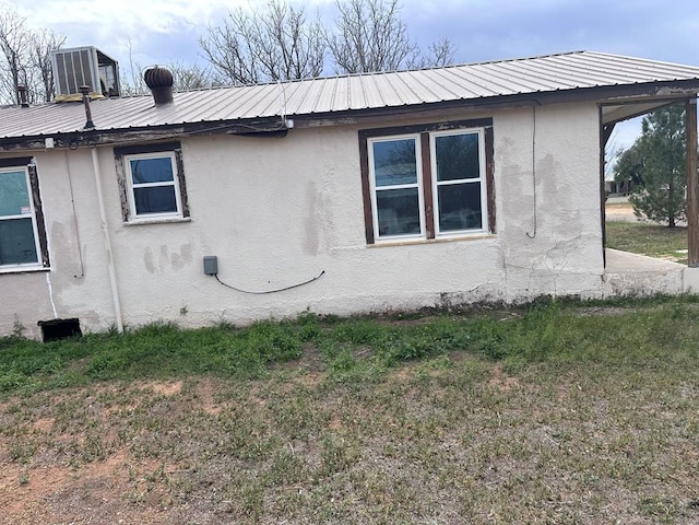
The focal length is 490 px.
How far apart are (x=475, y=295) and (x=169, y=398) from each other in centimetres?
440

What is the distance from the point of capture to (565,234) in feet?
23.1

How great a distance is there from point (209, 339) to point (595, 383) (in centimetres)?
460

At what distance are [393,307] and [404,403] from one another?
2.99 m

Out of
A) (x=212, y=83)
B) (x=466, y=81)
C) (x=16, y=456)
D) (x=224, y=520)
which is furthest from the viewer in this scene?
(x=212, y=83)

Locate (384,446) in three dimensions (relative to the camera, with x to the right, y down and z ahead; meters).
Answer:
(0.26, 1.35, 3.61)

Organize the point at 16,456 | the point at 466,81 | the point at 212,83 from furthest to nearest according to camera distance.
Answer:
1. the point at 212,83
2. the point at 466,81
3. the point at 16,456

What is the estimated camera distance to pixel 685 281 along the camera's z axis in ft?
23.3

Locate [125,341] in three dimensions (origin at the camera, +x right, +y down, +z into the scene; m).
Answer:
(-3.05, 1.08, 6.71)

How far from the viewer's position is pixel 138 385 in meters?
5.26

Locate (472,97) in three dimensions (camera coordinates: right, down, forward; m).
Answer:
(1.63, -2.18, 6.55)

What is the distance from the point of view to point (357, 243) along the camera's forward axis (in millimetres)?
7160

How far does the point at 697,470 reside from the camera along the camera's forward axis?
3.10 metres

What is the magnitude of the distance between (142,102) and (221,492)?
27.3 feet

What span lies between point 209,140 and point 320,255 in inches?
89.7

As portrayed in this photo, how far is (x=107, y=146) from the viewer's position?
7.02 m

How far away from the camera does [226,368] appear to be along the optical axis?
217 inches

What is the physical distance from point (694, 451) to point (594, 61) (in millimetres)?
7144

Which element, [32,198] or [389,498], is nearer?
[389,498]

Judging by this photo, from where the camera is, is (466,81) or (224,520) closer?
(224,520)

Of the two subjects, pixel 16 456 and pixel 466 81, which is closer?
pixel 16 456

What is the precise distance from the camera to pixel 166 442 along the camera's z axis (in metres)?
3.93

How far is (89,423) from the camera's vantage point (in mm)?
4395
